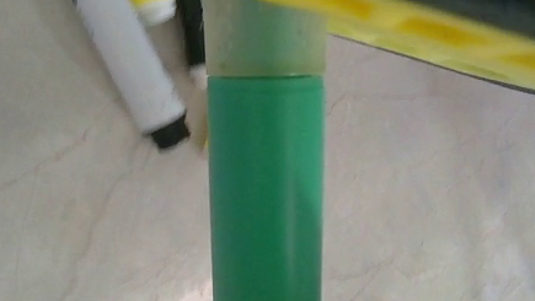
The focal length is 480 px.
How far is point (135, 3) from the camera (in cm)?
15.1
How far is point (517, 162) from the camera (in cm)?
29.0
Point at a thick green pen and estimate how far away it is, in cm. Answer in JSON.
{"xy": [265, 47], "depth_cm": 5.4}
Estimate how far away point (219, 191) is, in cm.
6.0
